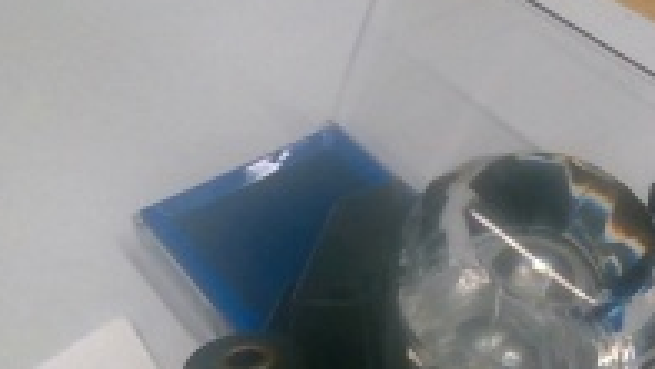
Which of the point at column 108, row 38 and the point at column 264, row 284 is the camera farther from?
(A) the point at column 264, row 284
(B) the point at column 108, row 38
(B) the point at column 108, row 38
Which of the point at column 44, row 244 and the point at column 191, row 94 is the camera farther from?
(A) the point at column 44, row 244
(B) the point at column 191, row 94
(B) the point at column 191, row 94
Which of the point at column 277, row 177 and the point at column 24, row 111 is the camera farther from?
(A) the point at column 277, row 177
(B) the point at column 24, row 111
(B) the point at column 24, row 111
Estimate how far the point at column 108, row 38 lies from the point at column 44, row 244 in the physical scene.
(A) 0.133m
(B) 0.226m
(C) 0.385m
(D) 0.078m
(A) 0.133m
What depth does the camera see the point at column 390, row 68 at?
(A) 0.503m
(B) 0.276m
(B) 0.276m
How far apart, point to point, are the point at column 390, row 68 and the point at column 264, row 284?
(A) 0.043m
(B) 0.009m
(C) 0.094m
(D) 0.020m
(C) 0.094m
